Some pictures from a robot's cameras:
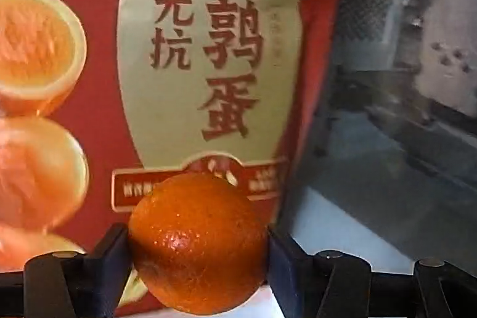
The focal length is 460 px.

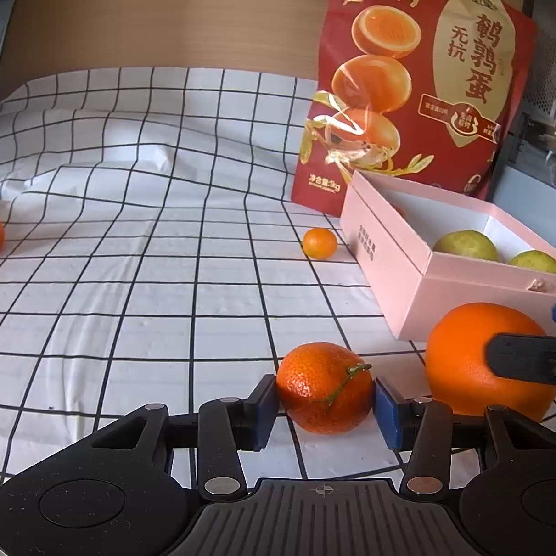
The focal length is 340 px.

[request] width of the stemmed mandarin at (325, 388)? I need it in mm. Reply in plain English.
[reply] Width-wise, the stemmed mandarin at (325, 388) comes in at 39 mm.
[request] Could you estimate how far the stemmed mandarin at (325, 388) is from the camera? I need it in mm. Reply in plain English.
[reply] From where the picture was taken, the stemmed mandarin at (325, 388) is about 127 mm away.
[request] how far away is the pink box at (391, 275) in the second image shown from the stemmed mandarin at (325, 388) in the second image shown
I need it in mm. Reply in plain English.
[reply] The direct distance between the stemmed mandarin at (325, 388) in the second image shown and the pink box at (391, 275) in the second image shown works out to 132 mm.
